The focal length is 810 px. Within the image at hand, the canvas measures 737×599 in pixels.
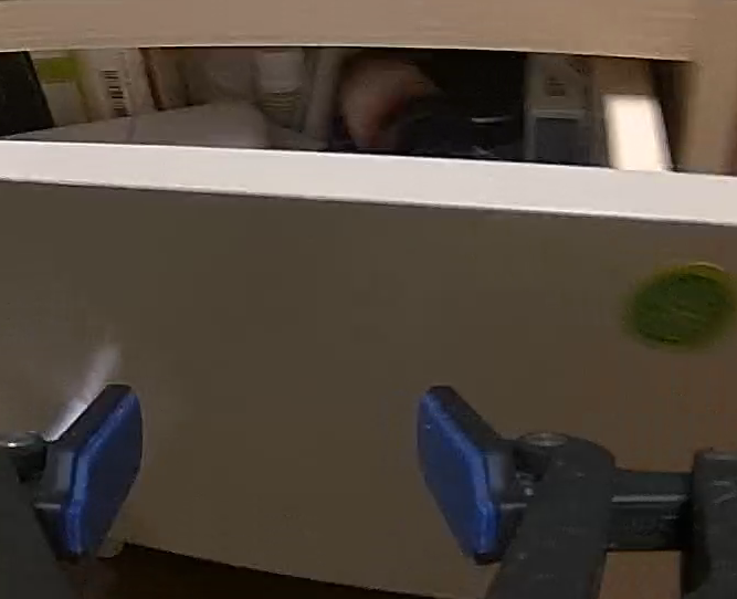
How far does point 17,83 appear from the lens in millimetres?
387

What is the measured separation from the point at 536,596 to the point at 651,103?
229 millimetres

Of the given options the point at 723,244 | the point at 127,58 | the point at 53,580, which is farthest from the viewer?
the point at 127,58

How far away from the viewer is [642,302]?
0.141 m

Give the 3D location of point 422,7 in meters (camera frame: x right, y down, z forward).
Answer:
(0.018, -0.091, 0.252)

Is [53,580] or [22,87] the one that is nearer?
[53,580]

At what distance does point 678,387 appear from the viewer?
0.156 metres

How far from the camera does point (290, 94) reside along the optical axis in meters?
0.370

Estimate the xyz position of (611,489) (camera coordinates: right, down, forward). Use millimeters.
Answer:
(27, 21, 88)

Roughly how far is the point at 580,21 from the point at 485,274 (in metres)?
0.142

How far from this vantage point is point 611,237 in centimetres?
13.2

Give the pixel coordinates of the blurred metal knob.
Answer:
[91, 379]

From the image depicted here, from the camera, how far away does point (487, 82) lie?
0.355 meters

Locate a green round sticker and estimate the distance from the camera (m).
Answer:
[682, 307], 0.142 m

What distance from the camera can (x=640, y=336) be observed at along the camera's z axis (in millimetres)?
148

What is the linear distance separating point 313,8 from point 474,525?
206mm

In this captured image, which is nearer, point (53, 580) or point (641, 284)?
point (53, 580)

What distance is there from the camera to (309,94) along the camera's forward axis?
0.371 m
